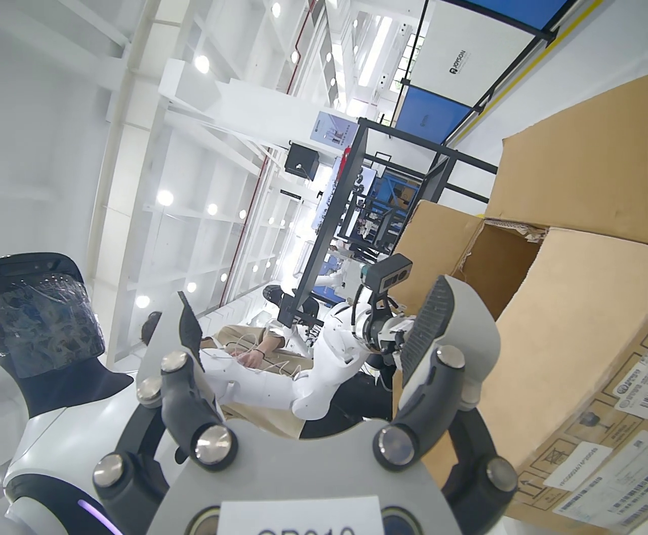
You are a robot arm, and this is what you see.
which of the spot at <535, 158> and the spot at <141, 434> does the camera see from farther away
Use a full sentence.
From the camera's viewpoint, the farther of the spot at <535, 158> and the spot at <141, 434> is the spot at <535, 158>.
How big is the depth gap between the spot at <62, 299> and the spot at <546, 172>? Use centimetres. Use a full sentence.
Subtracting the depth of the spot at <546, 172> from that of the spot at <62, 299> gives 14 cm.
Tell me the distance between the spot at <535, 158> and the spot at <62, 299>. Use centimetres. Reply in plain English.
Straight-line distance, the spot at <535, 158> to the spot at <62, 299>: 72 cm.
How much is the distance from the spot at <546, 172> to the spot at <141, 434>? Use centimetres. Use a full sentence.
In the real scene, the spot at <546, 172> and the spot at <141, 434> are separated by 38 cm, point to point.
I need to know: is the spot at <368, 323> nearer the camera than the spot at <508, 429> is?
no
